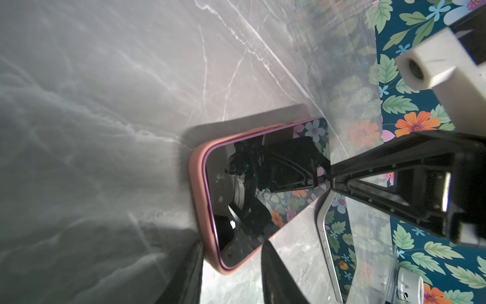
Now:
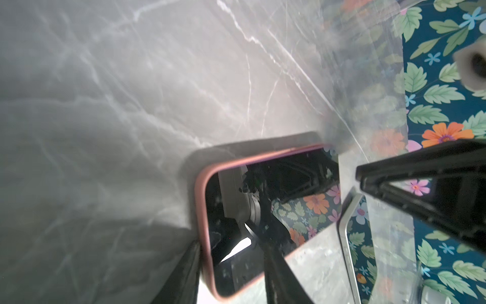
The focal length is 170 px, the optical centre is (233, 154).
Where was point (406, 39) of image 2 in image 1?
[379, 31]
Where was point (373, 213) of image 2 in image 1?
[352, 203]
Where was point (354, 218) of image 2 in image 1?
[335, 208]
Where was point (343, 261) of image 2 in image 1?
[323, 254]
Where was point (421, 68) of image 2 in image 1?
[392, 59]
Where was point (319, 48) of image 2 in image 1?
[290, 29]
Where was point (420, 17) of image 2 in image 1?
[391, 9]
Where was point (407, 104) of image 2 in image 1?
[381, 95]
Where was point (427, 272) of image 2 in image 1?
[402, 254]
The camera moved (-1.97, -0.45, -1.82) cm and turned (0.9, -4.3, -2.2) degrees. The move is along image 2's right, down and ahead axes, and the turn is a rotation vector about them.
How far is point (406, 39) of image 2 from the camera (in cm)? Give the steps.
Same point in image 1: (379, 31)
Lens distortion: small, but non-square pixels can throw off triangulation
Estimated depth ≈ 48.3 cm
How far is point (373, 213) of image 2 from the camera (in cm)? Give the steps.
Same point in image 1: (352, 203)
Lens distortion: small
Without the rotation = (352, 203) rotated by (-0.9, 4.3, 2.2) degrees = (371, 214)
Parallax in x = 371 − 373 = -2 px, too small to triangulate
Estimated depth ≈ 28.7 cm
